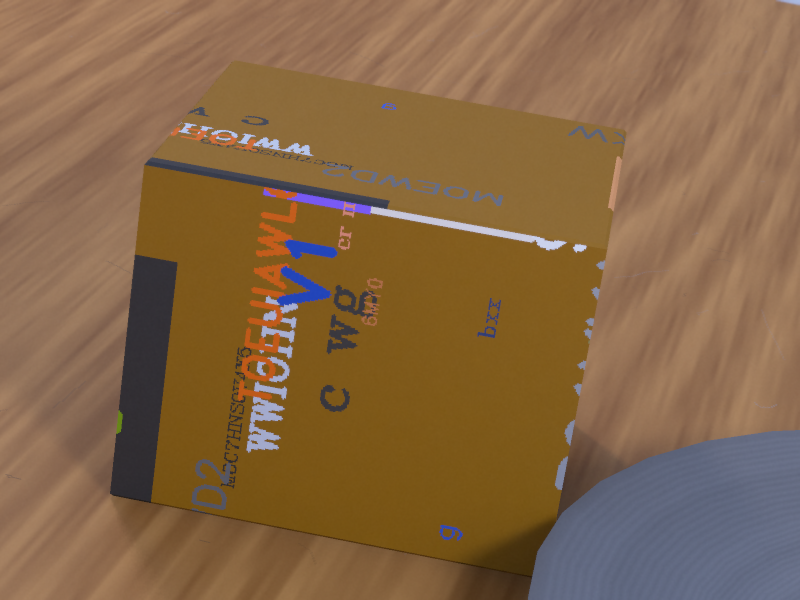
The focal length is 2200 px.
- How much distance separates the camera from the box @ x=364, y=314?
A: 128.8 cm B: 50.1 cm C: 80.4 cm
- B
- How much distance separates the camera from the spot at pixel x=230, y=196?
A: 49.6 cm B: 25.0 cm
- A
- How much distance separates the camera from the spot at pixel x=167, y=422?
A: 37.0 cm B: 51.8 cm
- B
